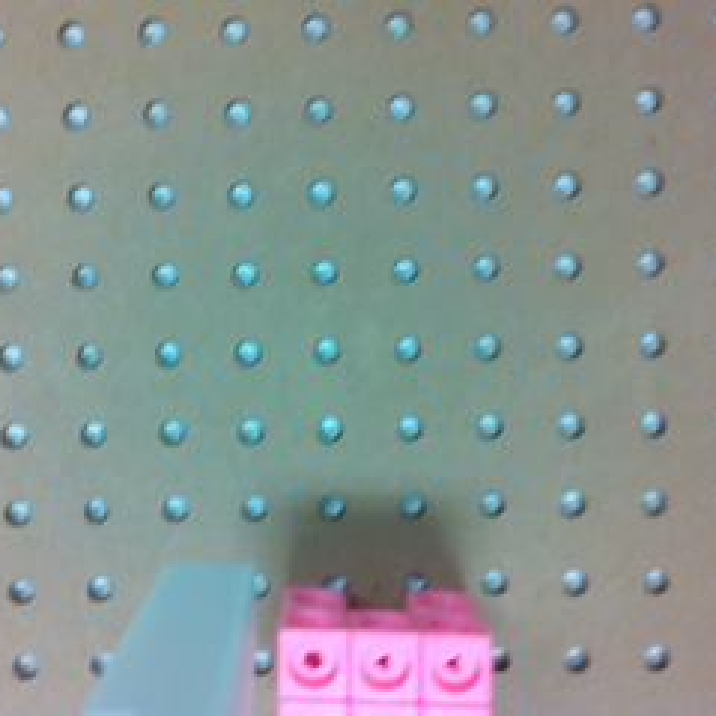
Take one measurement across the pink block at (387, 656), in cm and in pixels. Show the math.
True span: about 1.8 cm
Endpoints: (353, 656), (419, 656)
Span in pixels = 419 - 353 = 66 px
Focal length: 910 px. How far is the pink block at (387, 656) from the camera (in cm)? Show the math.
Depth = focal length * true span / span in pixels = 910 * 1.8 / 66 = 24.8 cm
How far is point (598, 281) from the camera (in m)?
0.29
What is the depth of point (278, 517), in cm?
29.2
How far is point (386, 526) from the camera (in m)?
0.29
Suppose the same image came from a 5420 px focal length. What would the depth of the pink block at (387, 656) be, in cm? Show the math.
Depth = focal length * true span / span in pixels = 5420 * 1.8 / 66 = 147.8 cm
